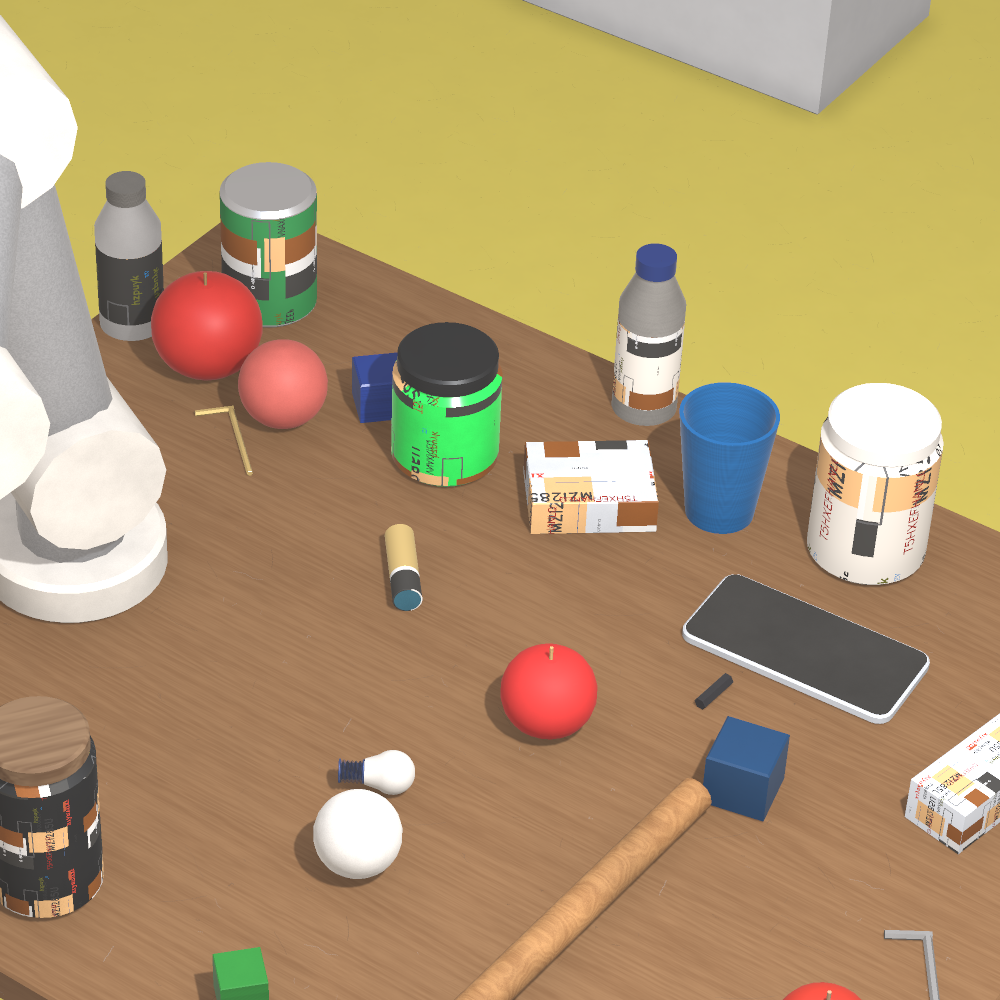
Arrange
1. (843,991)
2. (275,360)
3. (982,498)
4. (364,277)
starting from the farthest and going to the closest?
(982,498) > (364,277) > (275,360) > (843,991)

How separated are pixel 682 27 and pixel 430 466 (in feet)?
6.41

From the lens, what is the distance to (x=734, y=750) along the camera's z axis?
80.60 inches

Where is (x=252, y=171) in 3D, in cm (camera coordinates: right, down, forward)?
(-19.0, -25.2, 241.3)

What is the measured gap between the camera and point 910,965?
1.97 m

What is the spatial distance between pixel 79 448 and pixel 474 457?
32.8 centimetres

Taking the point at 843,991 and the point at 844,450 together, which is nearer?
the point at 843,991

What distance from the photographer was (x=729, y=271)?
3810mm

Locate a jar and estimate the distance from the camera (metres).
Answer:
[48, 808], 1.904 metres

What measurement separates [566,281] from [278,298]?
4.550ft

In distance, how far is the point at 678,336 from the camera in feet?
7.63

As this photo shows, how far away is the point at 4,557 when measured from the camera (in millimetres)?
2178

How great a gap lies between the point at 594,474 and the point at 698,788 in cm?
31.6

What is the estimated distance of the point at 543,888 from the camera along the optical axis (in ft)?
6.59

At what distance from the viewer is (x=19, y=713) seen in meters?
1.92

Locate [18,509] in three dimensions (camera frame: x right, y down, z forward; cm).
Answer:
(-33.3, 0.7, 217.5)

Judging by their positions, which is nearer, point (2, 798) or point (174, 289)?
point (2, 798)

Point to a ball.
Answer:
[357, 834]

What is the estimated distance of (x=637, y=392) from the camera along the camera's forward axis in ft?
7.71
